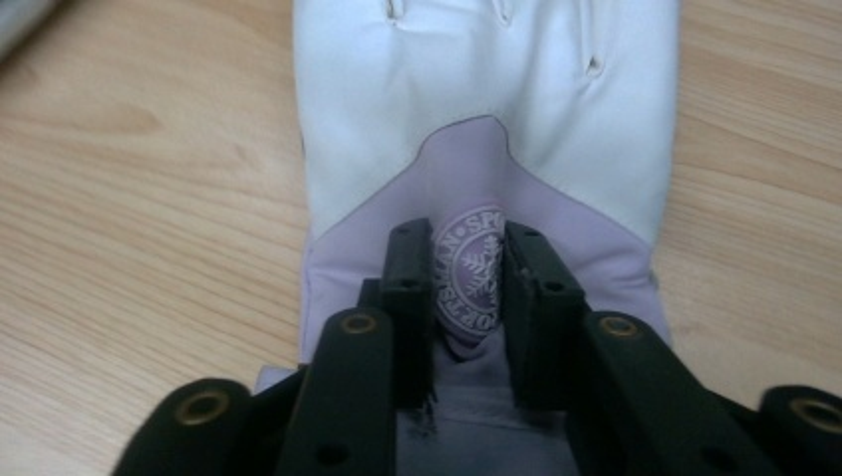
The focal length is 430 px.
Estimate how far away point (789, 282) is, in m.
0.128
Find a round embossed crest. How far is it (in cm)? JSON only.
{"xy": [469, 238], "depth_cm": 9.3}
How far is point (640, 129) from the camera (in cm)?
11.8
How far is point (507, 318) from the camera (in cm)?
9.0
